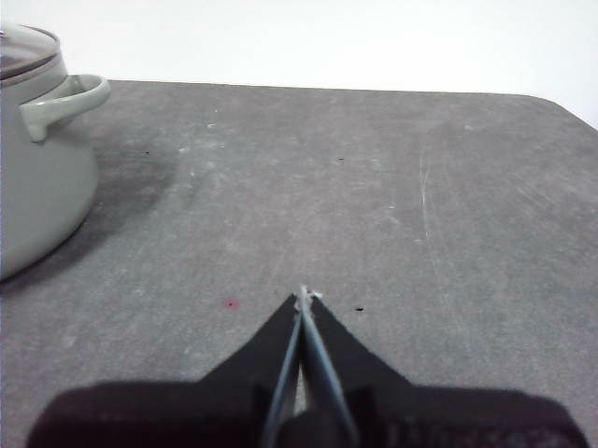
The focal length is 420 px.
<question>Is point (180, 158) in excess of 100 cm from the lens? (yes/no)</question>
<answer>no</answer>
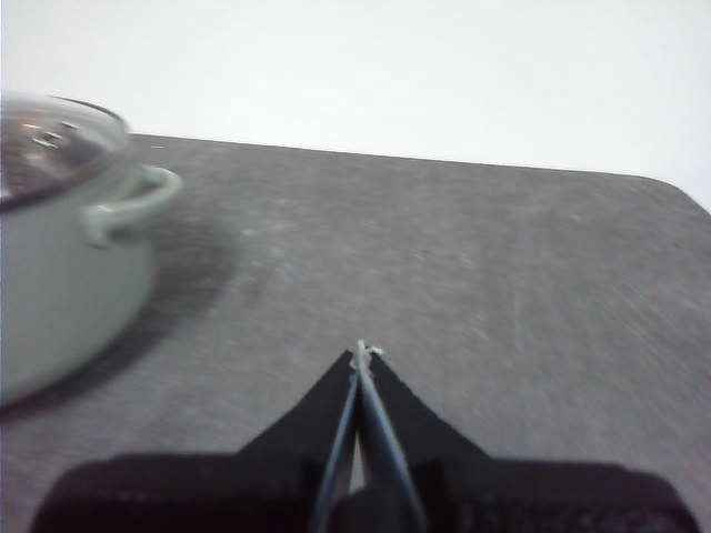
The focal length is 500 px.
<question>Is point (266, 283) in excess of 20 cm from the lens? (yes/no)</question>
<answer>yes</answer>
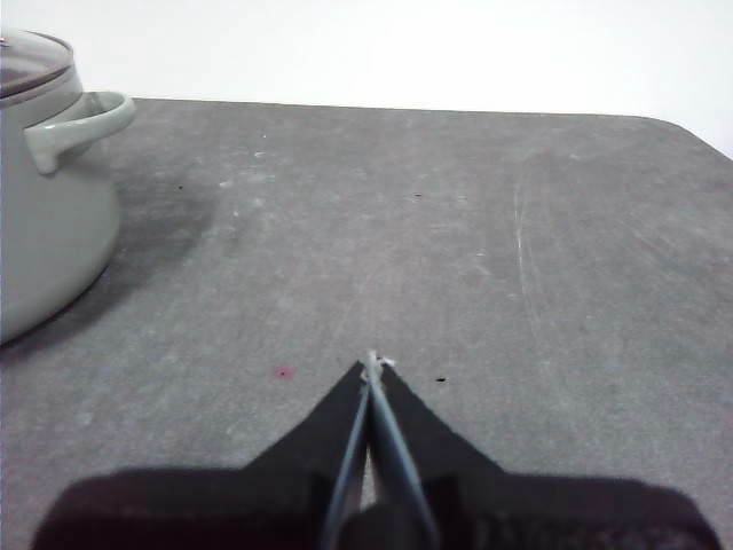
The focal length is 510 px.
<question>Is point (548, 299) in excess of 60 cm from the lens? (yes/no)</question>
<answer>no</answer>
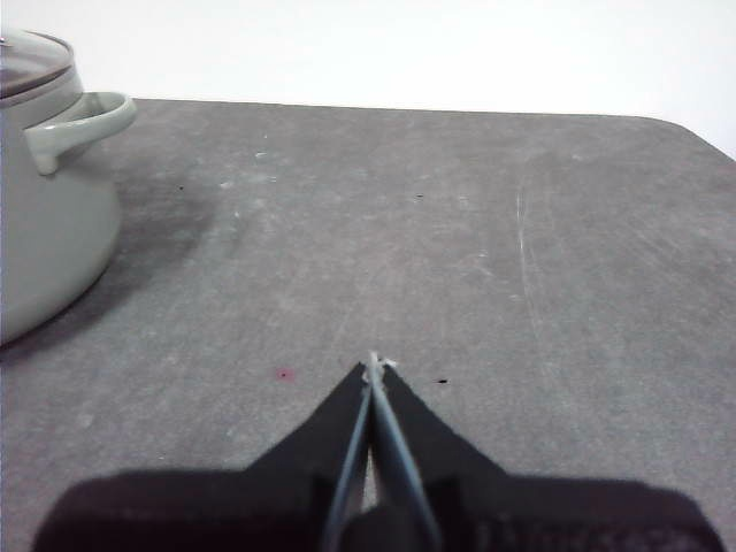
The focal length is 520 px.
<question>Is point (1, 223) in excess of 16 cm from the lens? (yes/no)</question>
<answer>yes</answer>
